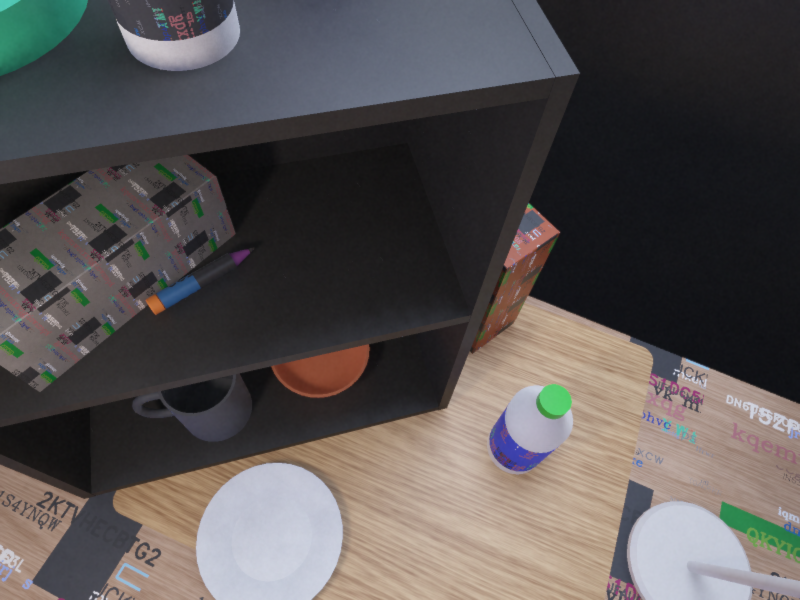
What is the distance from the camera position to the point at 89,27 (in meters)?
0.262

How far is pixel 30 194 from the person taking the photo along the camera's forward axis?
49.2 cm

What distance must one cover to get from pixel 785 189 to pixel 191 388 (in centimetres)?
87.9

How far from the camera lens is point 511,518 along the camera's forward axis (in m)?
0.637

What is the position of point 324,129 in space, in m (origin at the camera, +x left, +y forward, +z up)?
(0.033, 0.253, 0.076)

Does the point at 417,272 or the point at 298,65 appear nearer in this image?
the point at 298,65

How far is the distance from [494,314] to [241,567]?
1.255 ft

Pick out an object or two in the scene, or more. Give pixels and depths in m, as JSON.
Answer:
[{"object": "bottle", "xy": [530, 428], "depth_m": 0.551}, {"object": "mug", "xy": [200, 400], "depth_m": 0.667}]

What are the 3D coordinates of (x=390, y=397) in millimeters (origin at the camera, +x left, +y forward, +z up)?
(11, 685, -117)

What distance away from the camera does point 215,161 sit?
0.516 metres

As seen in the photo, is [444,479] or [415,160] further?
[444,479]

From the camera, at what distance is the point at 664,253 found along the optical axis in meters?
1.059

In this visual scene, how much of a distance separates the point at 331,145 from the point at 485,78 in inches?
11.76

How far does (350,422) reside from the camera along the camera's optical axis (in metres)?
0.668

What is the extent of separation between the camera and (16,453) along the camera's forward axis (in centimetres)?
48.5

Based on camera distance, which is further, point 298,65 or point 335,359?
point 335,359

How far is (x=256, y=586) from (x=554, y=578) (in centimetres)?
31.3

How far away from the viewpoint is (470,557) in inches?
24.24
